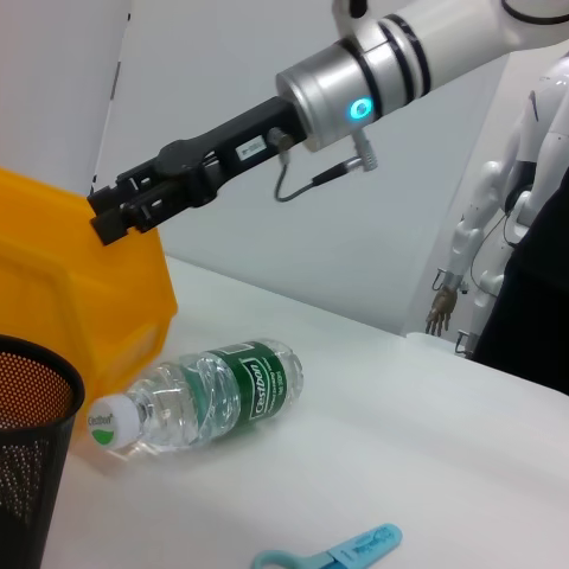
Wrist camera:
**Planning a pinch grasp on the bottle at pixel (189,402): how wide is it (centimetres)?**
5.7

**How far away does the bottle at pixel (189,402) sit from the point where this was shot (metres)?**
0.462

